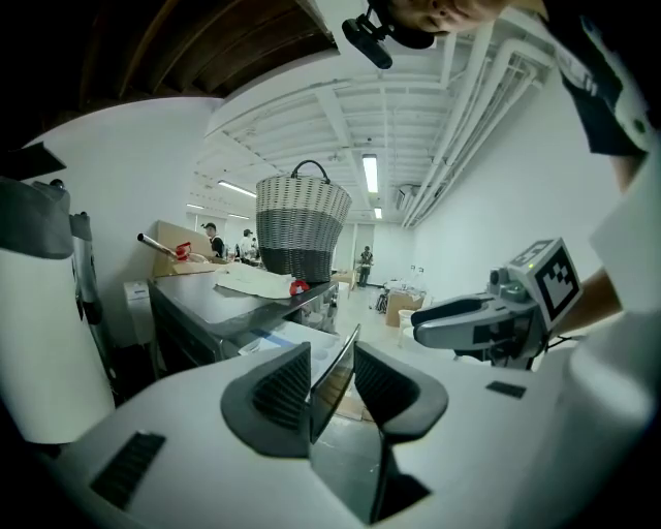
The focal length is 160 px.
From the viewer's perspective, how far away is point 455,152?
1205mm

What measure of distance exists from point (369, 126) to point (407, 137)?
53.1 centimetres

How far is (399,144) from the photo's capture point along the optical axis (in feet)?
5.72

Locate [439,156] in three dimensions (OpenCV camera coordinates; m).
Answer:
(1.259, -1.258, 1.349)

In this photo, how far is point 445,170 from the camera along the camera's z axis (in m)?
1.57

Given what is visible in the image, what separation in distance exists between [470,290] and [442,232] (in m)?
1.40

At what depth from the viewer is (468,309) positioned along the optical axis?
0.15 metres

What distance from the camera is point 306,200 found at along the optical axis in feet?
1.78

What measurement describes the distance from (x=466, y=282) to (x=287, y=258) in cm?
199.9

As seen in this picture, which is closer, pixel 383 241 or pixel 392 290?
pixel 392 290

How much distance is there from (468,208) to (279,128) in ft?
8.99

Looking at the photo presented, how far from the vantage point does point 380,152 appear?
1.87 m

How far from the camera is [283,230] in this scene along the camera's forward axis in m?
0.56

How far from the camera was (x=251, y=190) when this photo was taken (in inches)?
151.05

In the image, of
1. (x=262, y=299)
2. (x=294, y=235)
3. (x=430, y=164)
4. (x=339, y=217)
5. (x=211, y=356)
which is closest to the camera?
(x=211, y=356)

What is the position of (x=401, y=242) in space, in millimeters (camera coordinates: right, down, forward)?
(2029, -663, 4176)

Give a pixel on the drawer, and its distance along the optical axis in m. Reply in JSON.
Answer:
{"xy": [296, 336], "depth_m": 0.317}

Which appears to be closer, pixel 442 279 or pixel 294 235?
pixel 294 235
